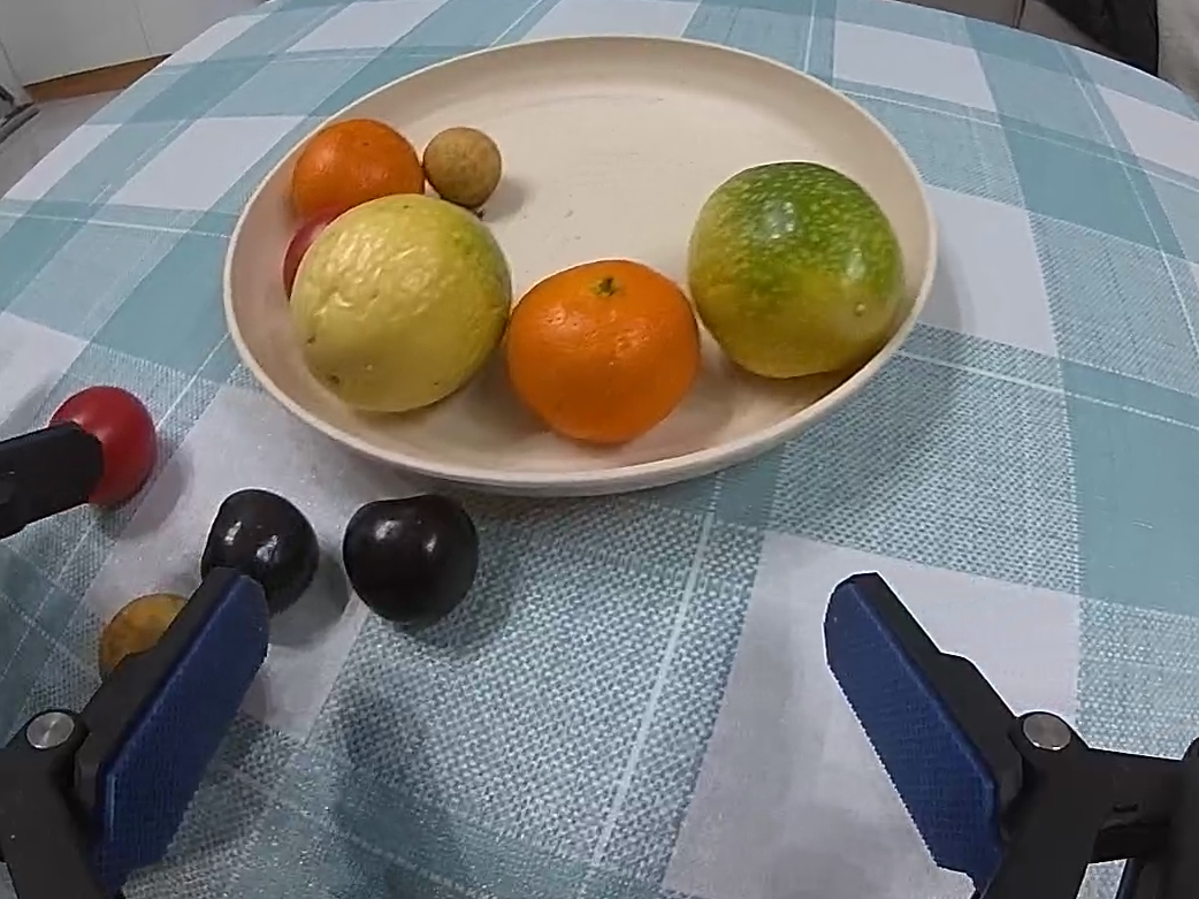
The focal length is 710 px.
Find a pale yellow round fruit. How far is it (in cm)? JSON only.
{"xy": [401, 303], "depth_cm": 13.5}
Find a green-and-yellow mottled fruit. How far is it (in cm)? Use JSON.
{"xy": [795, 268], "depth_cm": 12.8}
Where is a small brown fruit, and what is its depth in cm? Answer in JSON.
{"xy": [464, 167], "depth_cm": 20.3}
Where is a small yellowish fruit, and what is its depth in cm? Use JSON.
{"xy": [139, 625], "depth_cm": 11.6}
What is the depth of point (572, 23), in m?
0.326
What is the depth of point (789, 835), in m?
0.102
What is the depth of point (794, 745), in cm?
11.3
